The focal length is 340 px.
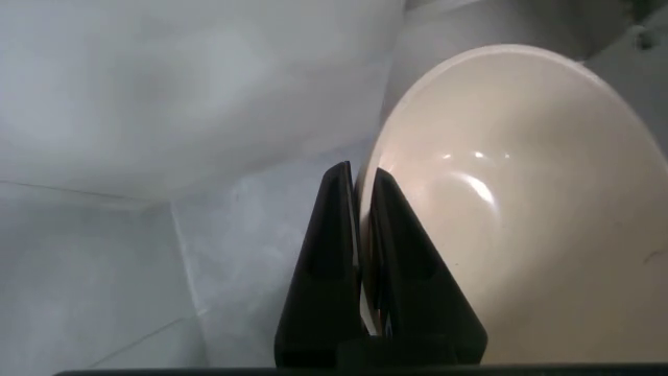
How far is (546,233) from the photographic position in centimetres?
16.1

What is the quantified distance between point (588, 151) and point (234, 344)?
667mm

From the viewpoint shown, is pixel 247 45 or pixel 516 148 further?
pixel 247 45

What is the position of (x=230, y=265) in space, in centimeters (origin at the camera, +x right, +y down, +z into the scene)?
(-20.1, 14.4, 66.7)

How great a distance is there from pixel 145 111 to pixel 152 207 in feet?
1.28

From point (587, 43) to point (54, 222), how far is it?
0.80 metres

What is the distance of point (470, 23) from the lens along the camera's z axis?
1.833ft

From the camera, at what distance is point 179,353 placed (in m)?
0.59

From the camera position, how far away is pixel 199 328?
26.09 inches

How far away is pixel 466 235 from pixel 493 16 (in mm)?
539

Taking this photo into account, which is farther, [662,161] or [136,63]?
[136,63]

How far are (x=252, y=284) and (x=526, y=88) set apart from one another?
617 mm

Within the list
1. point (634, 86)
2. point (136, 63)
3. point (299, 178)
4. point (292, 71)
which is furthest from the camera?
point (299, 178)

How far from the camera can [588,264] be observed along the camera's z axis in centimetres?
15.1

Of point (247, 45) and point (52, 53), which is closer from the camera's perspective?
point (52, 53)

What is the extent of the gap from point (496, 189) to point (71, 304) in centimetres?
48.2

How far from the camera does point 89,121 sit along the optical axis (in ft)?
0.79

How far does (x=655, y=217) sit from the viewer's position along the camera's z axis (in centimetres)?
13.5

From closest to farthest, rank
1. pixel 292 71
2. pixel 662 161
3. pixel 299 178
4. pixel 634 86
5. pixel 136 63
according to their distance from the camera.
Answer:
pixel 662 161, pixel 136 63, pixel 292 71, pixel 634 86, pixel 299 178

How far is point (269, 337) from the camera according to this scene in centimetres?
65.4

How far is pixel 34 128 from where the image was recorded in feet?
0.75

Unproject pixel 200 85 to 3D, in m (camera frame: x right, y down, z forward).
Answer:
(-0.095, -0.077, 0.245)

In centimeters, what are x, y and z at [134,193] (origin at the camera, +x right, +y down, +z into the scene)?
(-27.2, 0.2, 46.4)
